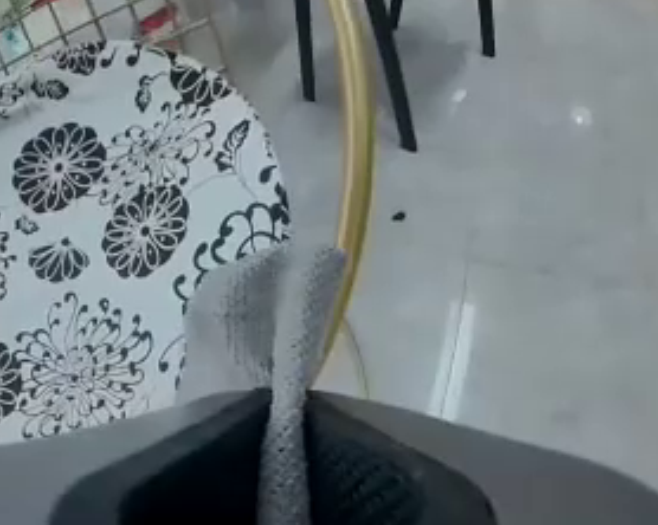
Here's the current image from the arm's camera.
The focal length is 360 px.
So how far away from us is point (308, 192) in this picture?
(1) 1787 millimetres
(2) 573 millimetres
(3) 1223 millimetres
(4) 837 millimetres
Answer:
4
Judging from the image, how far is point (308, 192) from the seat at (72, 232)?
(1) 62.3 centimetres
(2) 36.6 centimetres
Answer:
1
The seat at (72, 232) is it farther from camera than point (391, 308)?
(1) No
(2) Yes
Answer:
1
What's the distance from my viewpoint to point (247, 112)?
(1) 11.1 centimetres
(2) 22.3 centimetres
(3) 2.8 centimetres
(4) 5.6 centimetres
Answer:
2
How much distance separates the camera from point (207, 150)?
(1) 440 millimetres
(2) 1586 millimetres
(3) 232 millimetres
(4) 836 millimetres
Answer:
3
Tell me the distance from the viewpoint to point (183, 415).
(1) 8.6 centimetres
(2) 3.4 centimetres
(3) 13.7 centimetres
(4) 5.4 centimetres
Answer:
1
